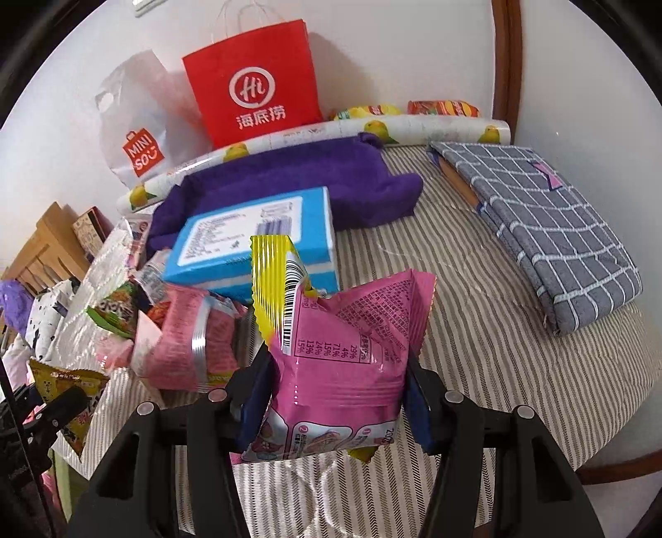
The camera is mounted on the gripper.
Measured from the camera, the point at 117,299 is 0.20 metres away.
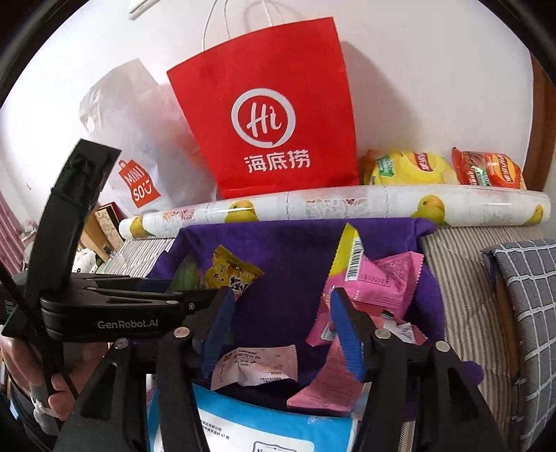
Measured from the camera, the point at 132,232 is 0.37 metres away.
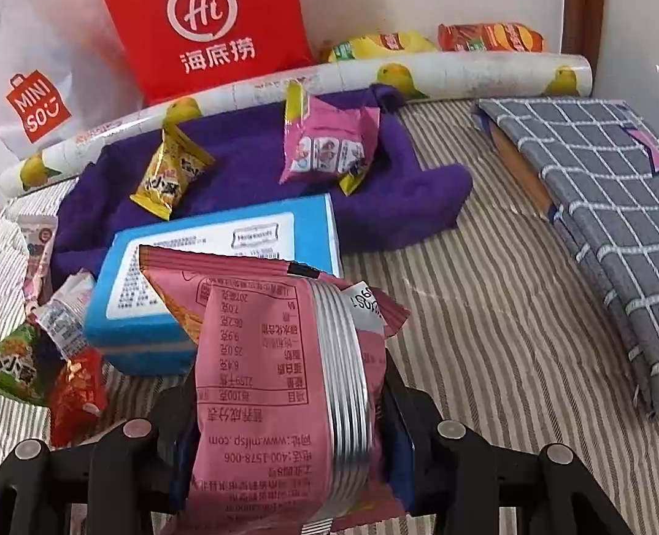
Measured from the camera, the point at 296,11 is 0.37 metres away.
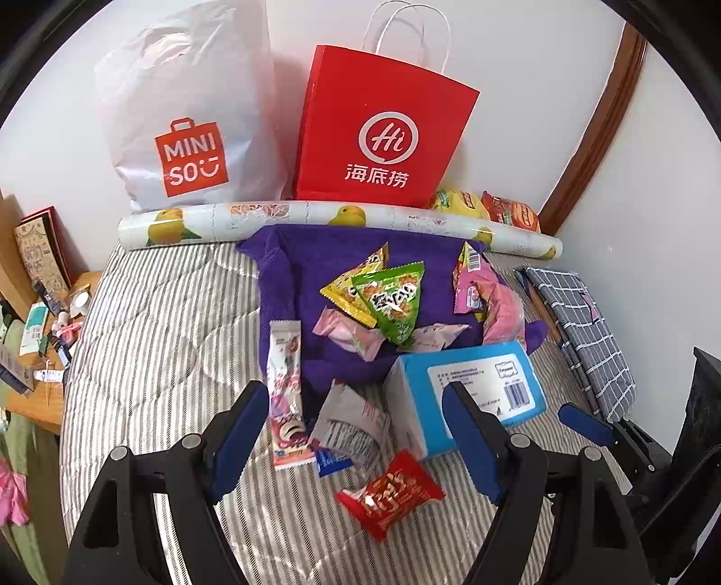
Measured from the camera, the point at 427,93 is 0.27 metres away.
